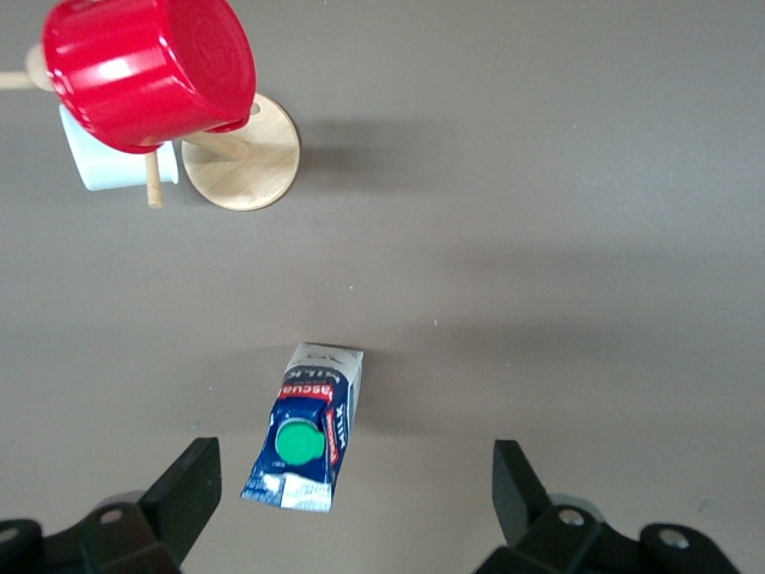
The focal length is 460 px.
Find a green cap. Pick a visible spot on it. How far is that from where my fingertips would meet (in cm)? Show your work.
Where the fingertips would meet: pixel (357, 467), depth ≈ 16.4 cm
Green cap: pixel (299, 439), depth ≈ 34.8 cm
Forward = object depth − fingertip depth = 34.8 − 16.4 = 18.4 cm
Right of the fingertips ≈ -5.5 cm
Down from the fingertips ≈ 4.9 cm
Total distance = √(forward² + right² + down²) = √(18.4² + (-5.5)² + 4.9²) = 19.8 cm
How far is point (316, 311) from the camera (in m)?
0.530
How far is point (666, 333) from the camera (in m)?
0.530
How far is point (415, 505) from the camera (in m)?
0.568
